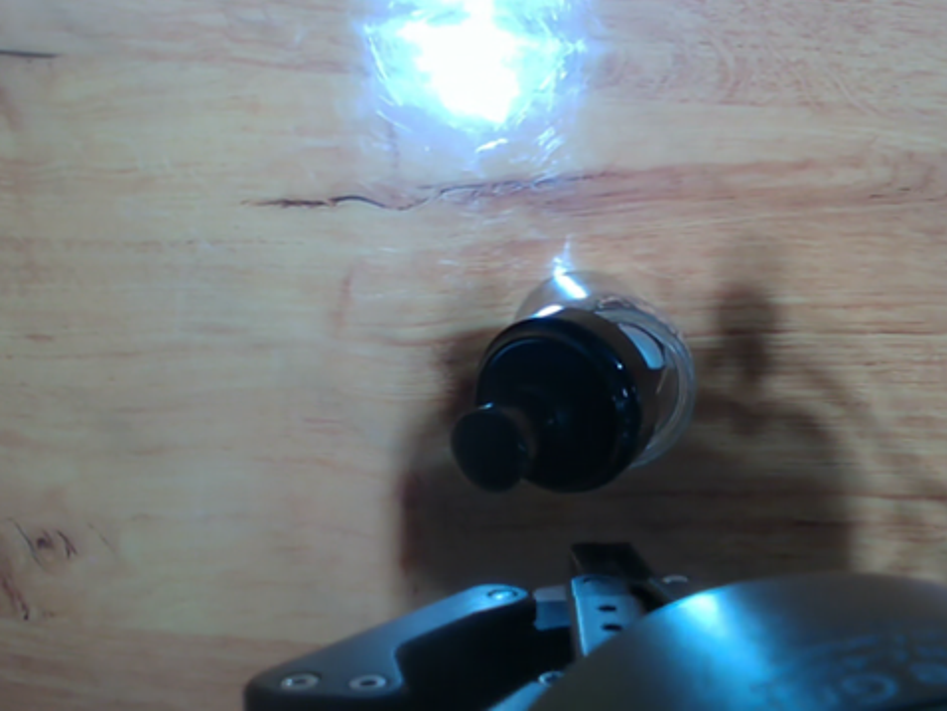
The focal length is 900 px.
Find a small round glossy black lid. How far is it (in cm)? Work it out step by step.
Pixel: (552, 431)
Opposite edges: (476, 398), (655, 403)
Apparent size = √((655 − 476)² + (403 − 398)²) = 179 px
Actual size ≈ 6.1 cm
Distance from the camera = focal length × actual size ÷ apparent size = 900 × 6.1 ÷ 179 = 30.7 cm
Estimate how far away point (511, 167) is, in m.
0.41
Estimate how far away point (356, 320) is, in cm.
42.1
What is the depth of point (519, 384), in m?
0.30
